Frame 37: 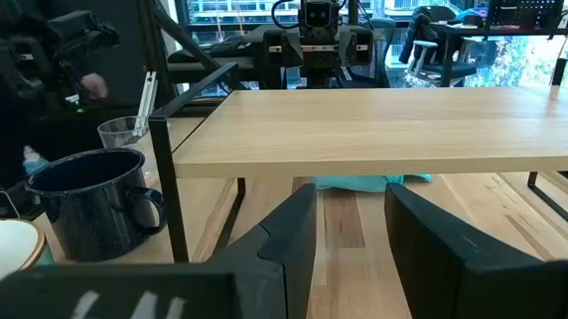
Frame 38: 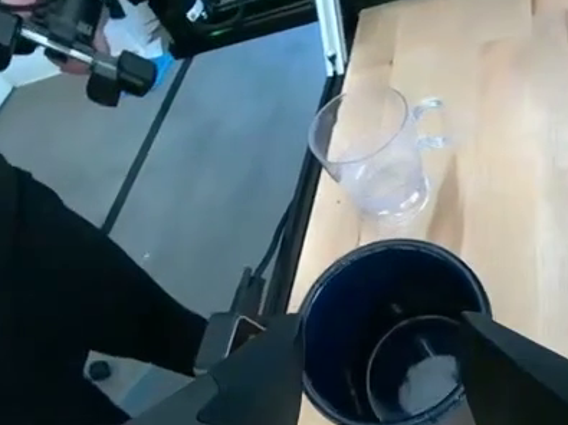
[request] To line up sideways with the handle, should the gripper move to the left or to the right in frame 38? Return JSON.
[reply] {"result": "right"}
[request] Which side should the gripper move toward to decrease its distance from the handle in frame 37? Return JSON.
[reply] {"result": "left"}
